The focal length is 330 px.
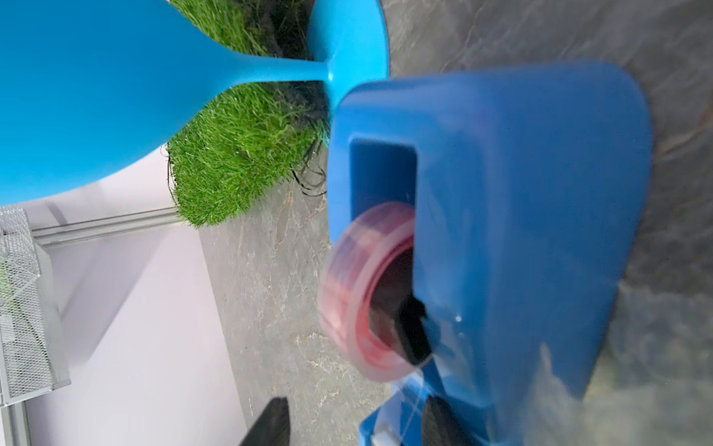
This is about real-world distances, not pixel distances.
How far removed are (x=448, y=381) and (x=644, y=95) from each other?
0.07m

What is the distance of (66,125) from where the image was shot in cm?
9.4

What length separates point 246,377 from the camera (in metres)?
0.59

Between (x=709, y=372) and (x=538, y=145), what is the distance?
61mm

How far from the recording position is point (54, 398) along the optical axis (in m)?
0.65

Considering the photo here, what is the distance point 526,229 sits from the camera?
5.7 cm

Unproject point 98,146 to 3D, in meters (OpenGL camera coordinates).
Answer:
(-0.081, 0.022, -0.105)

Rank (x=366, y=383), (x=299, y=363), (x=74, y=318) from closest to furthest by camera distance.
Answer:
(x=366, y=383), (x=299, y=363), (x=74, y=318)

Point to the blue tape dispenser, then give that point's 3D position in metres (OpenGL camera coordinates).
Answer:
(519, 197), at (0.026, 0.004, -0.054)

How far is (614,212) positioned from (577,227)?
0.038 ft

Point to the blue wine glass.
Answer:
(3, 68)

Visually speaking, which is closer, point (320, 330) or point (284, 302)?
point (320, 330)

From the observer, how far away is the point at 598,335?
81mm

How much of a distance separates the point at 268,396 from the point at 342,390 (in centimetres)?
27.2

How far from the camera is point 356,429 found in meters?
0.23

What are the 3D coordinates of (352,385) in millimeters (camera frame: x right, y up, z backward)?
(-3, -100, -219)

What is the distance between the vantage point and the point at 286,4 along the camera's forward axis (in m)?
0.17

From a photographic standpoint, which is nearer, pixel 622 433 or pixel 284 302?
pixel 622 433

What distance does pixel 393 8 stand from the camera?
0.414 feet
